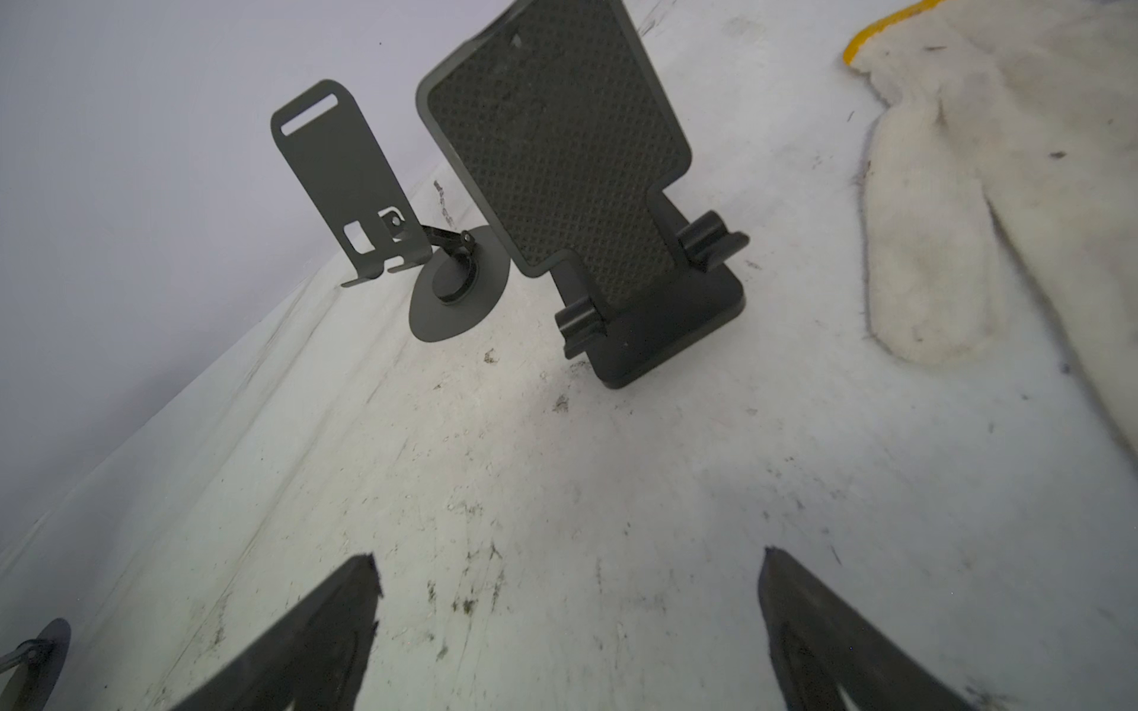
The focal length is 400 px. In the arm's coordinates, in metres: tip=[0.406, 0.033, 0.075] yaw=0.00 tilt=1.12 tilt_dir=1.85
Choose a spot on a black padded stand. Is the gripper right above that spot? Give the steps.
Black padded stand: pixel (547, 114)
Spot straight below the gripper: (642, 587)
Gap right in the image ≈ 0.016 m, ignoring height (the point only appears left of the landing spot because of the viewpoint)
Gap up in the image ≈ 0.116 m
Image right, in the arm's axes = (cos(yaw), sin(yaw)) = (cos(0.00), sin(0.00)) = (1.000, 0.000)
Image up, in the arm's axes = (-sin(yaw), cos(yaw)) = (0.000, 1.000)
Move = gap right × image right + gap up × image up = 0.016 × (1.000, 0.000) + 0.116 × (0.000, 1.000) = (0.016, 0.116) m
Target = tip + move = (0.406, 0.033) + (0.016, 0.116) = (0.422, 0.149) m
Distance to move = √(0.016² + 0.116²) = 0.117 m
Lined up (within 0.02 m)? 0.117 ≥ 0.02, so no
